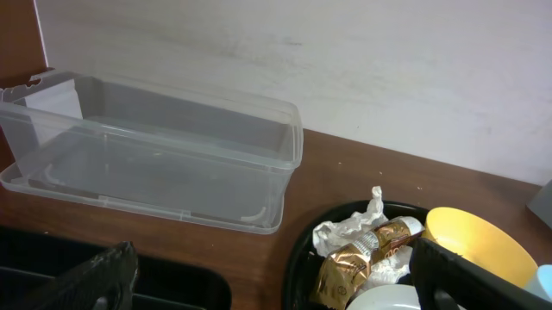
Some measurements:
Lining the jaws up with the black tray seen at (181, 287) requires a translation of 8 centimetres to the left and 13 centimetres down.
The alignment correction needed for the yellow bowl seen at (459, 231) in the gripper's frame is 24 centimetres to the right and 18 centimetres down.
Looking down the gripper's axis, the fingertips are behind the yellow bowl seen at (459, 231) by 22 centimetres.
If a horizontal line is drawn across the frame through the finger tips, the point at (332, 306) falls below it.
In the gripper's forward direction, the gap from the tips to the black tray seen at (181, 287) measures 9 centimetres.
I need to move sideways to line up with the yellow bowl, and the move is 24 centimetres to the right.
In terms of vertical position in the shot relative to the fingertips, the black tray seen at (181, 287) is further down.
